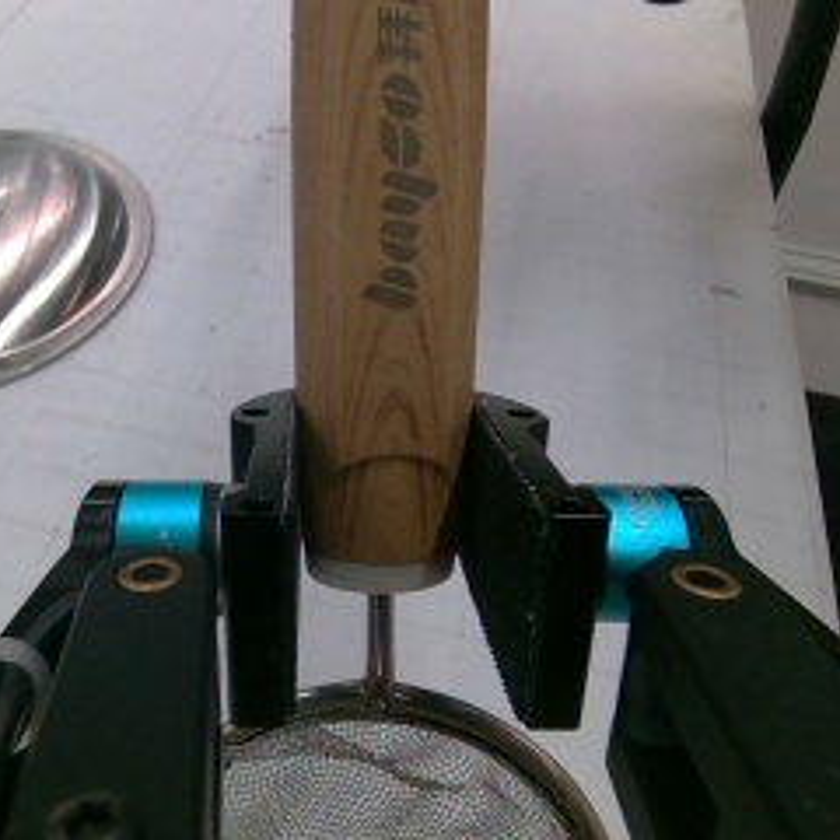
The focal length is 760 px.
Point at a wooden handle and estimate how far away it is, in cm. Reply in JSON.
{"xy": [386, 54], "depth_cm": 8.0}
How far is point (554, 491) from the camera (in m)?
0.07
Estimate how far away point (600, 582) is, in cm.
7.1
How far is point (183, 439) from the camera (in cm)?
24.2
